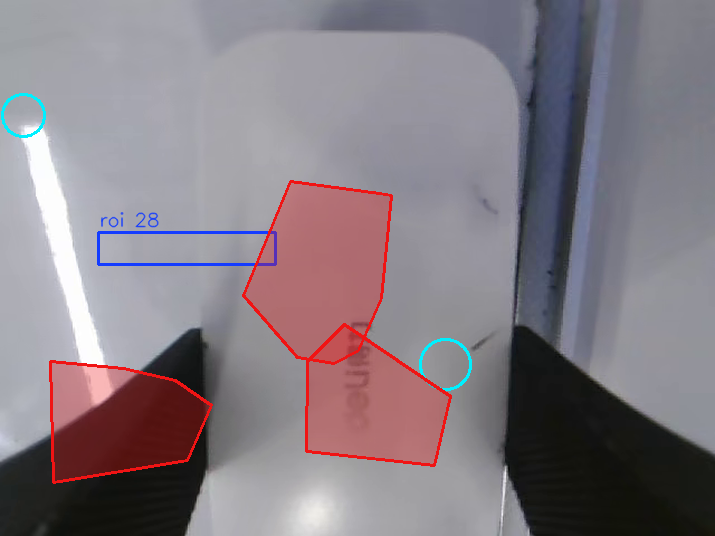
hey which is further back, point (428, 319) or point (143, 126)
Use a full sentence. Comparing how far point (428, 319) and point (143, 126) are from the camera, the farther is point (143, 126).
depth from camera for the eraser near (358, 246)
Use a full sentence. The distance from the camera to the eraser near (358, 246) comes out to 0.102 metres.
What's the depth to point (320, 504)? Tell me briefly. Point (320, 504) is at a depth of 0.108 metres.
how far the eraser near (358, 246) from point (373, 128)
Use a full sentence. Taking depth into account, the eraser near (358, 246) and point (373, 128) are 0.022 metres apart.
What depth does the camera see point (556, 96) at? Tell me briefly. Along the camera's viewing axis, point (556, 96) is 0.142 metres out.
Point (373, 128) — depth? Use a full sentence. From where the picture was taken, point (373, 128) is about 0.100 metres away.
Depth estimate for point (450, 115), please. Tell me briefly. Point (450, 115) is at a depth of 0.099 metres.
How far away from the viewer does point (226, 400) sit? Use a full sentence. Relative to the camera, point (226, 400) sits at a depth of 0.107 metres.
